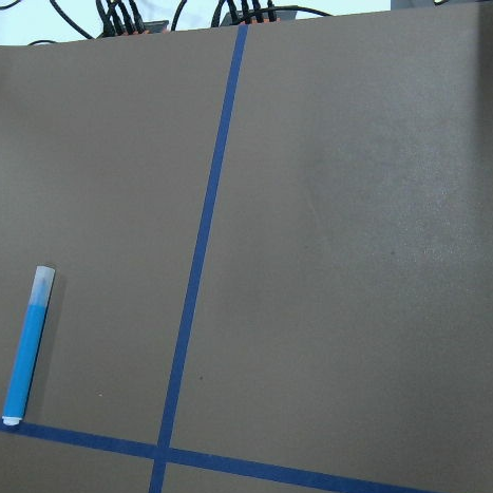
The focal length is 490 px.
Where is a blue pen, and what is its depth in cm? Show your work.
Position in the image: (30, 340)
Endpoints: (10, 424), (47, 267)
Apparent size = √((47 - 10)² + (424 - 267)²) = 161 px
True size ≈ 13.2 cm
Distance = focal length × true size / apparent size = 490 × 13.2 / 161 = 40.2 cm
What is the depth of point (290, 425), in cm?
34.6
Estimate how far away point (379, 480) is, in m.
0.320
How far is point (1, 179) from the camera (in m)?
0.499
